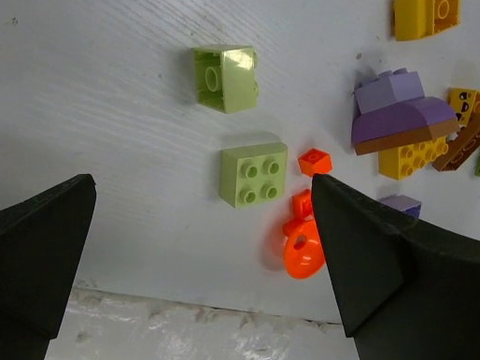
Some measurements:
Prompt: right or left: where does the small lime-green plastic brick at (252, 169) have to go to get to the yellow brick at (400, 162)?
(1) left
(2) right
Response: 2

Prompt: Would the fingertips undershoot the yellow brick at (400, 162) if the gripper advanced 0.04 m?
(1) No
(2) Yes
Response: 2

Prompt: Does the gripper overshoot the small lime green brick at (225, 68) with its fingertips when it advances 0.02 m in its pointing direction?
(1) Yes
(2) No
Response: 2

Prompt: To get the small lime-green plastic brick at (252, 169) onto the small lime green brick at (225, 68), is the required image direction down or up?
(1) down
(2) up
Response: 2

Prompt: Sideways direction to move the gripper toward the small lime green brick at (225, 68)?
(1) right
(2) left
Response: 1

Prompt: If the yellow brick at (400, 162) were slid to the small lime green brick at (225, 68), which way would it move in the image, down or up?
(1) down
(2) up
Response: 2

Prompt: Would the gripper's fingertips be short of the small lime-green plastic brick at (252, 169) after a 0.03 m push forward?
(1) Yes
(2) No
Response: 1

